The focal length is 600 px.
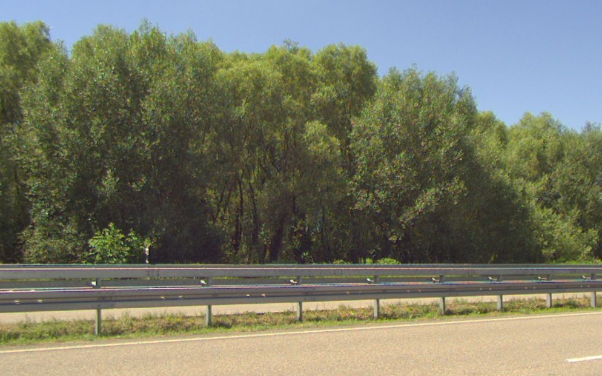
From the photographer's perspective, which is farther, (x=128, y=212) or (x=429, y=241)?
(x=429, y=241)

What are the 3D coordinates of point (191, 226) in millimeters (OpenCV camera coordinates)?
(-5673, 1895, 30376)

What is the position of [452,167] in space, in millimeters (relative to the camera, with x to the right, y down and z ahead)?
(8744, -1119, 35278)

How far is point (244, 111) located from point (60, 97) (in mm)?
10867

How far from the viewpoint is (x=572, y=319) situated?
39.6 feet

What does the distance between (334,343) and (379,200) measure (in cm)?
3017

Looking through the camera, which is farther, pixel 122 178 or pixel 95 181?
pixel 122 178

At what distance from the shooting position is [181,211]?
33.1 metres

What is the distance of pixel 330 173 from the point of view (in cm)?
3471

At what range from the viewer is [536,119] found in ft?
194

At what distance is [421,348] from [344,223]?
32.9m

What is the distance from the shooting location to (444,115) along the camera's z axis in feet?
116

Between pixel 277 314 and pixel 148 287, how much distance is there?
291 cm

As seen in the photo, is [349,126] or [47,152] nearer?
[47,152]

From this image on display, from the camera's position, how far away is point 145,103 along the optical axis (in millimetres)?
27223

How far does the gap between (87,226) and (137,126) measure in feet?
16.8

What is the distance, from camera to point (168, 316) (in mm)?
10740

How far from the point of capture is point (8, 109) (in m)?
34.7

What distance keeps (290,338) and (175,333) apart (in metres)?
1.86

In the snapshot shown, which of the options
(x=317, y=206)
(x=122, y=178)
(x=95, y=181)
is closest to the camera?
(x=95, y=181)

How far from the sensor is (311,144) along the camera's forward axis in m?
34.6

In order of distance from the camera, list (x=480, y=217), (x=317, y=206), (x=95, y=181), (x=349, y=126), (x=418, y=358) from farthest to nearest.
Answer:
1. (x=349, y=126)
2. (x=480, y=217)
3. (x=317, y=206)
4. (x=95, y=181)
5. (x=418, y=358)

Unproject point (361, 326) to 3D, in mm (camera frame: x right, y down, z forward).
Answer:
(1075, 2362, 10518)
